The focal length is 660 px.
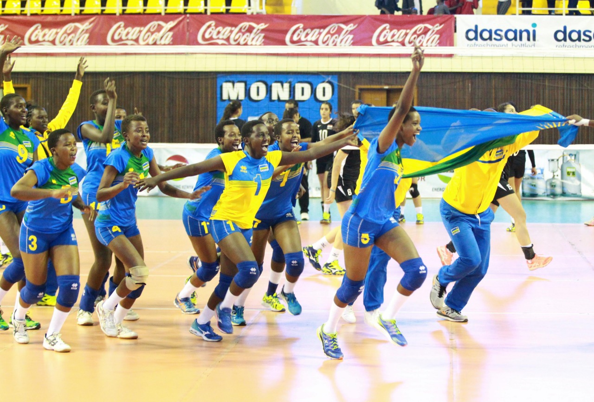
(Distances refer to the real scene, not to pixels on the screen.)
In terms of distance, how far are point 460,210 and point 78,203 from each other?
3.43 m

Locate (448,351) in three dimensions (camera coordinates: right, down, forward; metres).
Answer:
(1.20, 1.20, 5.27)

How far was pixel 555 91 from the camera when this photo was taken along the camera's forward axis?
18.4 meters

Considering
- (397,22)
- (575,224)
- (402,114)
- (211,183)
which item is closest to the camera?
(402,114)

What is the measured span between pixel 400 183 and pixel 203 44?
13.2 meters

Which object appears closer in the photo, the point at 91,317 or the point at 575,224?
the point at 91,317

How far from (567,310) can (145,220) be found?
897cm

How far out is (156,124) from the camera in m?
19.7

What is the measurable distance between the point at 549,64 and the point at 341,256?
1177 centimetres

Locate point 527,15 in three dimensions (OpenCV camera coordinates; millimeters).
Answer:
(6210, -5003, 17906)

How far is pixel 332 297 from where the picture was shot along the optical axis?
23.6 feet

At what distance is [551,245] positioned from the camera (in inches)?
411

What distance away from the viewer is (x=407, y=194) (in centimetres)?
1834

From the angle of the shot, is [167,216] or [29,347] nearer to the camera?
[29,347]

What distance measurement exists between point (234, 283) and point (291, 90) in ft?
45.9

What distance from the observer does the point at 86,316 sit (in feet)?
19.9

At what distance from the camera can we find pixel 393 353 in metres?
5.27

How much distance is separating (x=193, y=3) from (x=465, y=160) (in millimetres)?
14967

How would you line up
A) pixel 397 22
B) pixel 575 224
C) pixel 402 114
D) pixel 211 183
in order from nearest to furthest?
pixel 402 114
pixel 211 183
pixel 575 224
pixel 397 22

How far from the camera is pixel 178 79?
1933 cm

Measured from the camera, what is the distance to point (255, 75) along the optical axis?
19.1 metres

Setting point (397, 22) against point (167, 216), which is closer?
point (167, 216)

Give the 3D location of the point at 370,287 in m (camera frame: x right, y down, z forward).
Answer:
(0.65, 0.77, 5.91)
